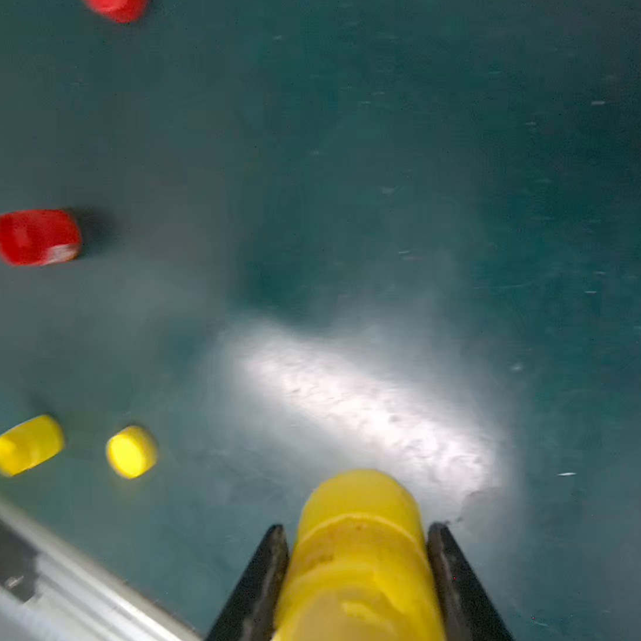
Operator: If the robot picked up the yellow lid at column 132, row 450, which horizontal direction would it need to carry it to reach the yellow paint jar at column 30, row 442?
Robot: left
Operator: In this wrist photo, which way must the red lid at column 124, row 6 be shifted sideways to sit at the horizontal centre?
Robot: right
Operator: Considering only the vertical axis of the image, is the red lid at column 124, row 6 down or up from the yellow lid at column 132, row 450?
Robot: up
